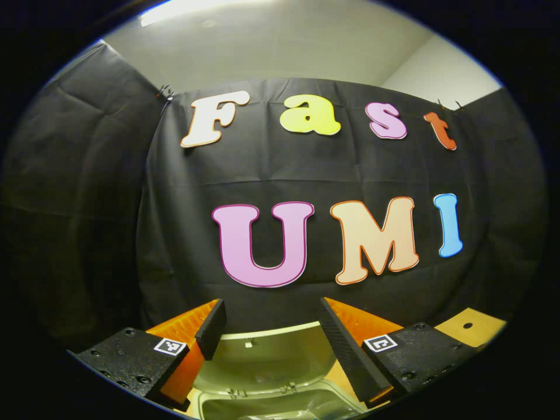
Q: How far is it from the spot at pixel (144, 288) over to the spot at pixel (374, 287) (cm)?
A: The estimated distance from the spot at pixel (374, 287) to the spot at pixel (144, 288) is 87.2 centimeters.
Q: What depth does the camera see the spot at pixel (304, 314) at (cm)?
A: The estimated depth of the spot at pixel (304, 314) from the camera is 51.1 centimeters.
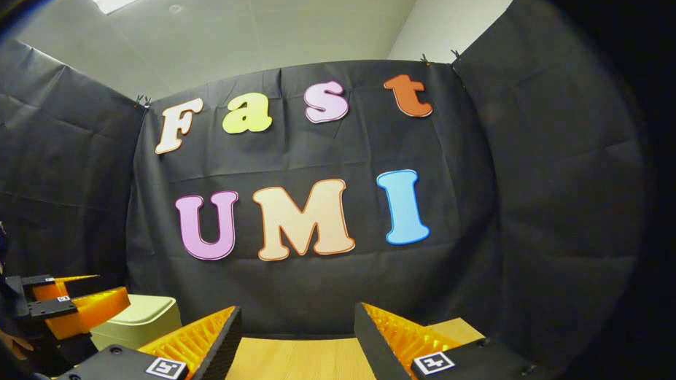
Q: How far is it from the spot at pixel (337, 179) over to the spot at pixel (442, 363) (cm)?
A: The estimated distance from the spot at pixel (442, 363) to the spot at pixel (337, 179) is 87.3 centimeters.
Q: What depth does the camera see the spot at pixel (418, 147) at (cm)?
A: The estimated depth of the spot at pixel (418, 147) from the camera is 95.4 centimeters.
